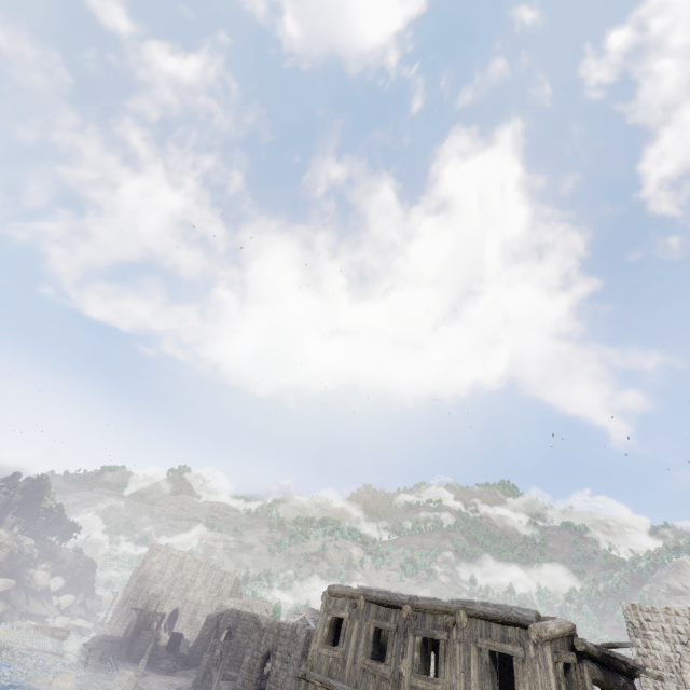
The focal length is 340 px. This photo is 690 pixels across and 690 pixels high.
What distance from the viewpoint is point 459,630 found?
10797 millimetres

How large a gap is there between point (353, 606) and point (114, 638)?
164 ft

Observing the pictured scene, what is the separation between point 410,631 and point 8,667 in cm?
4714

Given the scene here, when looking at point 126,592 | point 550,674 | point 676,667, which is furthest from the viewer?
point 126,592

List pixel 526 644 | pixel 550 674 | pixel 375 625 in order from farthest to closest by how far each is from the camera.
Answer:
pixel 375 625 > pixel 526 644 > pixel 550 674

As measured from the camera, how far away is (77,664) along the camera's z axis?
40469 millimetres

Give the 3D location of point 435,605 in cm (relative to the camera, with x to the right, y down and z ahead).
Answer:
(305, 882, 1169)

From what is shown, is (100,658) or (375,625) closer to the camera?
(375,625)

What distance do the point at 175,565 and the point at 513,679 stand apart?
69.5 m

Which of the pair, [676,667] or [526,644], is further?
[676,667]

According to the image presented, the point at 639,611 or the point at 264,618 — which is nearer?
the point at 639,611

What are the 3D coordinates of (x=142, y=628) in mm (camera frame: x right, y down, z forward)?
(-26550, 37170, 45312)

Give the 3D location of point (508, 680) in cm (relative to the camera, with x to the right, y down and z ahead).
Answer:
(513, 1056, 1084)

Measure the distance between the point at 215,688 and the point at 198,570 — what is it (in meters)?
47.2

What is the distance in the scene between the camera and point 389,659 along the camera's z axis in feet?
38.4

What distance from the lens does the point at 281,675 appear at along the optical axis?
27.2m

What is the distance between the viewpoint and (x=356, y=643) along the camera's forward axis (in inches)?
508

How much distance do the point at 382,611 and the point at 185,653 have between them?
46355 millimetres

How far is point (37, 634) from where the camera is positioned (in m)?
45.2

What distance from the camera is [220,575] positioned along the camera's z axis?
7356 cm

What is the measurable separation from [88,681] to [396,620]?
43.2m

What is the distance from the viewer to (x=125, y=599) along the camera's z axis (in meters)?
59.9

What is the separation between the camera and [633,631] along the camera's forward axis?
19.7 metres
